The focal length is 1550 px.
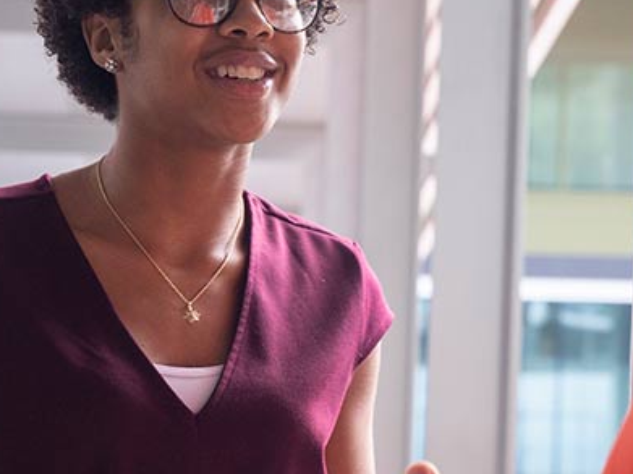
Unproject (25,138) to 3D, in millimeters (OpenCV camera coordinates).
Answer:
(-1007, -344, 5446)

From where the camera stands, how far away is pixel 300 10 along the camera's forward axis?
1.71 metres

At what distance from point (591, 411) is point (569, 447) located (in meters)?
0.23

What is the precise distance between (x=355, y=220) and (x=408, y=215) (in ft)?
1.03

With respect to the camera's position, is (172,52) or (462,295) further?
(462,295)

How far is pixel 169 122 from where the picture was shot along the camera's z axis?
1.69 metres

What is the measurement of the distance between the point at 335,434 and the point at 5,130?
12.8 ft

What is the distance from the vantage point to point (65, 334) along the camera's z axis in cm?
156

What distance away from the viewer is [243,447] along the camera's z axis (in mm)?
1585

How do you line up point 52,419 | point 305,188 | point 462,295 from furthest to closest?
point 305,188, point 462,295, point 52,419

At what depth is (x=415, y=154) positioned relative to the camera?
12.0ft

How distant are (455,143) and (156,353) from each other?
1.13 meters

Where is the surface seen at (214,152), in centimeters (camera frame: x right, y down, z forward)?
(-11, -9, 171)

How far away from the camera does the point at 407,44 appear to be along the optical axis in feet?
11.8

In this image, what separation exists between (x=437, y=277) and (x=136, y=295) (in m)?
1.10

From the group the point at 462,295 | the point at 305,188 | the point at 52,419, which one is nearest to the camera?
the point at 52,419

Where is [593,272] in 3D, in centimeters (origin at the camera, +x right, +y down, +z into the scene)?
(166, 21, 920)

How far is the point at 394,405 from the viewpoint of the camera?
11.6 ft

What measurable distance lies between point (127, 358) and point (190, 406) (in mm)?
84

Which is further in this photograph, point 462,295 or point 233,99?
point 462,295

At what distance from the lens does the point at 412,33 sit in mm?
3556

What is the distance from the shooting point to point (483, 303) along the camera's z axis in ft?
8.77

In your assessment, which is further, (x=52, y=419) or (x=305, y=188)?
(x=305, y=188)
